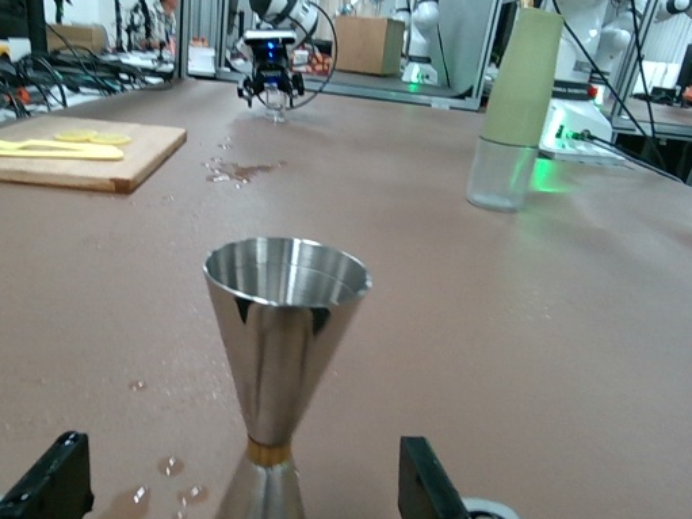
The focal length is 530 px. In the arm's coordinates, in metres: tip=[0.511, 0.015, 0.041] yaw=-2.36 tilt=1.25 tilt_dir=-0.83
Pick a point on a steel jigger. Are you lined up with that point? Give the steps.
Steel jigger: pixel (280, 363)
Going straight down, the gripper lands at: (246, 445)
Error right in the picture ≈ 0.007 m
Error up in the picture ≈ -0.010 m, ignoring height (the point only appears above the landing spot because of the viewpoint)
Picture right, in the arm's axes = (cos(yaw), sin(yaw)) = (cos(-2.36), sin(-2.36)) = (-0.710, -0.704)
Picture up, in the arm's axes = (-sin(yaw), cos(yaw)) = (0.704, -0.710)
Move = error right × picture right + error up × picture up = 0.007 × (-0.710, -0.704) + (-0.010) × (0.704, -0.710) = (-0.012, 0.002) m
Goal = tip + move = (0.511, 0.015) + (-0.012, 0.002) = (0.499, 0.017) m
Distance to move = √((-0.012)² + 0.002²) = 0.012 m
Lined up (within 0.02 m)? 0.012 < 0.02, so yes
